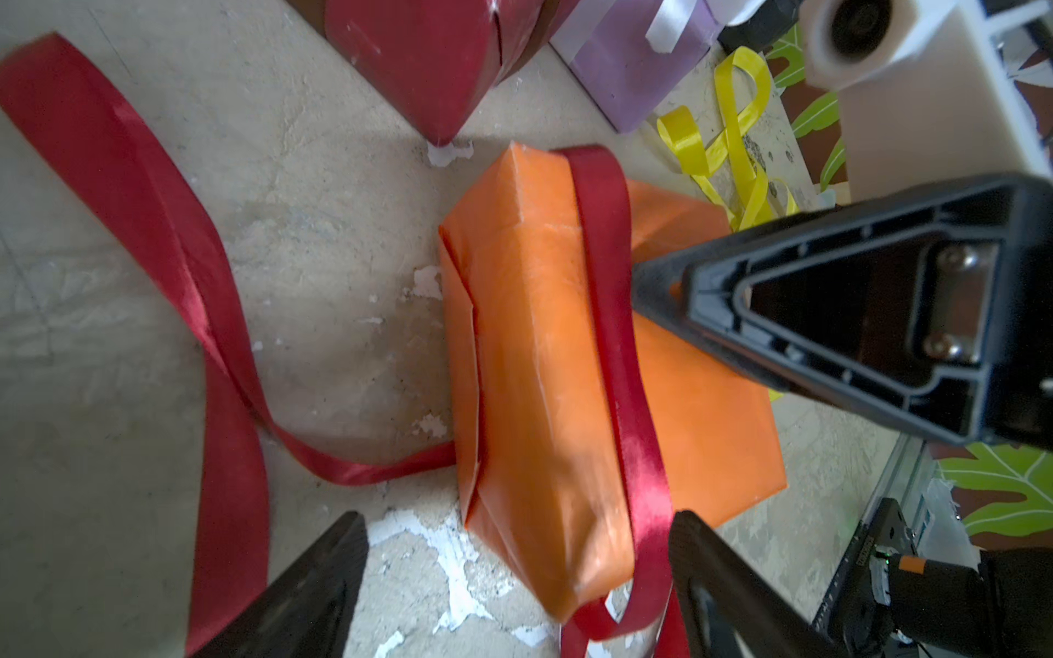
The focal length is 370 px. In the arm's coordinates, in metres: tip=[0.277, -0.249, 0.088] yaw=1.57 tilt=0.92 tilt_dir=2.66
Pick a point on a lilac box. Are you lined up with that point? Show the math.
Lilac box: at (627, 76)
Where the gripper would land if lowered vertically: (430, 503)
Error right in the picture ≈ 0.104 m
Error up in the picture ≈ 0.249 m
Picture right, in the arm's axes = (cos(yaw), sin(yaw)) = (cos(1.57), sin(1.57)) = (0.001, 1.000)
Picture up, in the arm's axes = (-sin(yaw), cos(yaw)) = (-1.000, 0.001)
Move = error right * picture right + error up * picture up = 0.104 * (0.001, 1.000) + 0.249 * (-1.000, 0.001) = (-0.249, 0.104) m
Target = tip + move = (0.277, -0.249) + (-0.249, 0.104) = (0.028, -0.145) m
Distance to move = sqrt((-0.249)^2 + 0.104^2) = 0.270 m
Lined up (within 0.02 m)? 0.270 >= 0.02, so no
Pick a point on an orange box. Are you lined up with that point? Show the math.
Orange box: at (539, 478)
Where the gripper would land if lowered vertically: (430, 503)
Error right in the picture ≈ 0.009 m
Error up in the picture ≈ 0.012 m
Picture right, in the arm's axes = (cos(yaw), sin(yaw)) = (cos(1.57), sin(1.57)) = (0.001, 1.000)
Picture up, in the arm's axes = (-sin(yaw), cos(yaw)) = (-1.000, 0.001)
Move = error right * picture right + error up * picture up = 0.009 * (0.001, 1.000) + 0.012 * (-1.000, 0.001) = (-0.012, 0.009) m
Target = tip + move = (0.277, -0.249) + (-0.012, 0.009) = (0.265, -0.240) m
Distance to move = sqrt((-0.012)^2 + 0.009^2) = 0.015 m
Lined up (within 0.02 m)? 0.015 < 0.02, so yes
